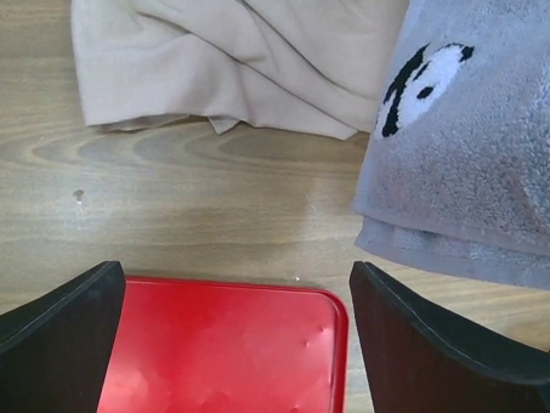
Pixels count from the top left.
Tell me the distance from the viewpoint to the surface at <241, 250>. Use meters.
The camera is 0.322 meters from the surface at <241, 250>.
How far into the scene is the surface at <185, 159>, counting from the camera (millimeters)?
That's 316 millimeters.
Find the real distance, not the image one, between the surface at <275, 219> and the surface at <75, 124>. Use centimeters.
14.5 centimeters or so.
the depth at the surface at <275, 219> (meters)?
That's 0.328 meters.
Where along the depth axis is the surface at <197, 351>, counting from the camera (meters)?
0.313 meters or so.
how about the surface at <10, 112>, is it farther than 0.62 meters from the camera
No.
